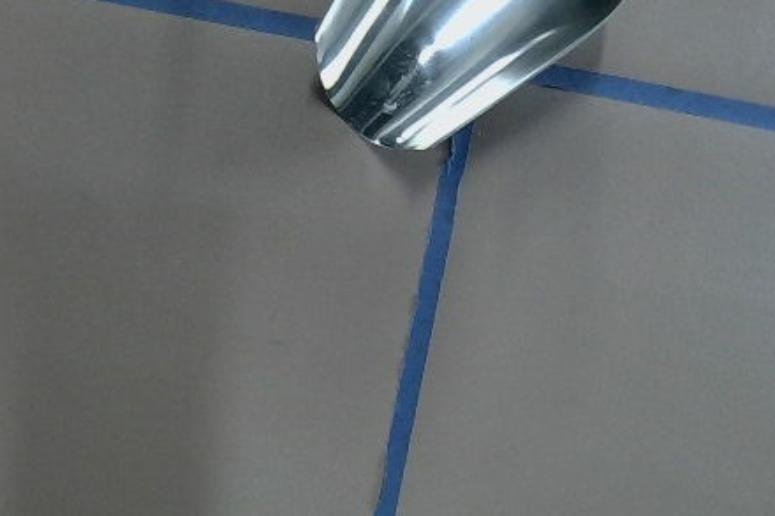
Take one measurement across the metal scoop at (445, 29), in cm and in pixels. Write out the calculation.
Real span ≈ 11.2 cm
Opposite edges: (317, 29), (592, 29)
Span in the image = 592 − 317 = 275 px
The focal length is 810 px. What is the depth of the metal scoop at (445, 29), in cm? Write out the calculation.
Distance from the camera = focal length × real span / span in the image = 810 × 11.2 / 275 = 33.0 cm
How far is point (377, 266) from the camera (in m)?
0.366
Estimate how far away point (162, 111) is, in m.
0.360
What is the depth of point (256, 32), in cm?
35.8
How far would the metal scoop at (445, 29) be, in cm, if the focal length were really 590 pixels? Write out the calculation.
Distance from the camera = focal length × real span / span in the image = 590 × 11.2 / 275 = 24.0 cm
